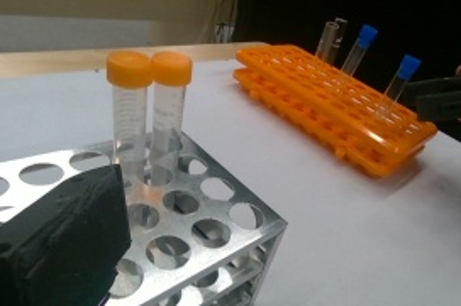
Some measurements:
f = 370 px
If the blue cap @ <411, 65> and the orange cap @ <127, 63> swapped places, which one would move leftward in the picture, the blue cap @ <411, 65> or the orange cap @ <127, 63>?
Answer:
the blue cap
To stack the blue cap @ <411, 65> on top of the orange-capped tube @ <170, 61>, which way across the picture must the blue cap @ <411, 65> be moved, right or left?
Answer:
left
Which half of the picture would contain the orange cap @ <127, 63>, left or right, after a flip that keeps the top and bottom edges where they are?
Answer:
right
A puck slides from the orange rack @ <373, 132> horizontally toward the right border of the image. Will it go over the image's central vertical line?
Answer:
no
